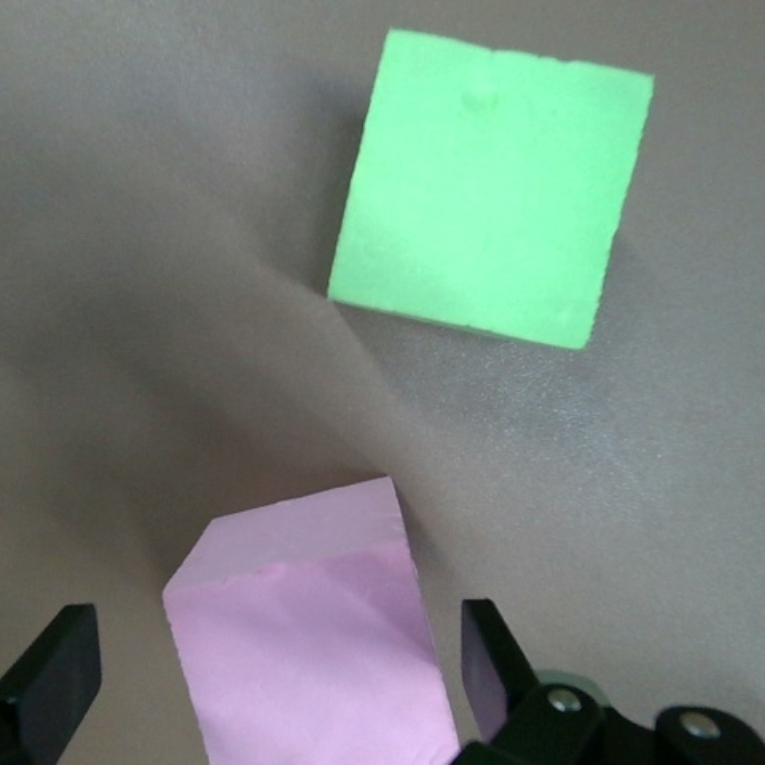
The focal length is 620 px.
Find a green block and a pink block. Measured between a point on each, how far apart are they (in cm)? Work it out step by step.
Green block: at (494, 184), depth ~ 13.4 cm
Pink block: at (303, 638), depth ~ 14.3 cm
Gap across the image ~ 11.1 cm
Depth gap = 14.3 - 13.4 = 0.9 cm
Straight-line distance = sqrt(gap across the image**2 + depth gap**2) = sqrt(11.1**2 + 0.9**2) = 11.1 cm
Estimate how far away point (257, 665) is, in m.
0.14
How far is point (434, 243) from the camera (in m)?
0.14
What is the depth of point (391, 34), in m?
0.13
